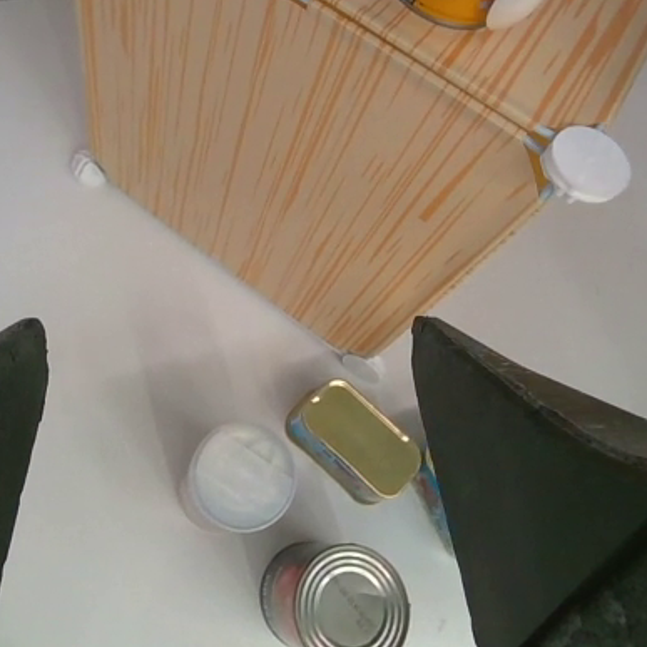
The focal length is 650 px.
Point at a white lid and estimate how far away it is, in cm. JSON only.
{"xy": [587, 164], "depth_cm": 27.6}
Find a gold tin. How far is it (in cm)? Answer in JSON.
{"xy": [335, 423], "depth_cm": 49.5}
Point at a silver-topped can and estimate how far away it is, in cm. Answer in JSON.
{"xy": [335, 599], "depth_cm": 39.5}
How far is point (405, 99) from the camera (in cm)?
31.5
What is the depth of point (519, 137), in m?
0.290
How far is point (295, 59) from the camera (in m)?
0.342
